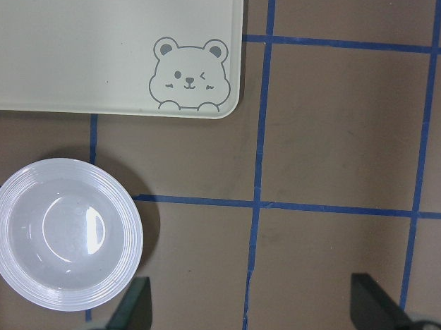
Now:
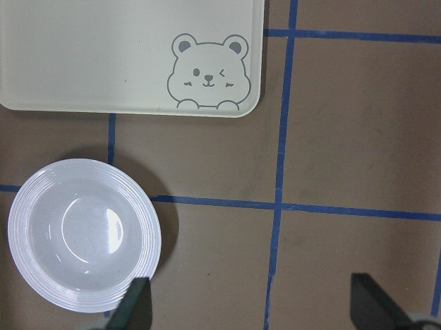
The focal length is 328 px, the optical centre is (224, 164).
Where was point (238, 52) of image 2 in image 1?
[218, 56]
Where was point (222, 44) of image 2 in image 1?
[203, 47]
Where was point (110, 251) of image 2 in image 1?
[92, 250]
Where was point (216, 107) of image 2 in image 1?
[197, 108]
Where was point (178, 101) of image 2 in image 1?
[160, 103]
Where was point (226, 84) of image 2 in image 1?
[207, 87]
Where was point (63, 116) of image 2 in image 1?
[45, 116]
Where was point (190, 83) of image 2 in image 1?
[171, 85]
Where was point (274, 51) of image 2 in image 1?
[253, 55]
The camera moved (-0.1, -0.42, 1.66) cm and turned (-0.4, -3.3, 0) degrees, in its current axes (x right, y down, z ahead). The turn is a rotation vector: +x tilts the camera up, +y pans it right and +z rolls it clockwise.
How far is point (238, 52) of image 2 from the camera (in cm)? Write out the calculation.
In image 1: (218, 56)
Lens distortion: small
With the camera's turn undone = (218, 56) rotated by (0.4, 3.3, 0) degrees = (237, 53)
Disparity in x = 237 − 238 = -1 px, too small to triangulate
Depth ≈ 44.4 cm
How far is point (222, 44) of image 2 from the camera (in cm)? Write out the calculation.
In image 1: (203, 47)
Lens distortion: small
With the camera's turn undone = (203, 47) rotated by (0.4, 3.3, 0) degrees = (222, 45)
Disparity in y = 45 − 44 = 1 px, too small to triangulate
Depth ≈ 44.4 cm
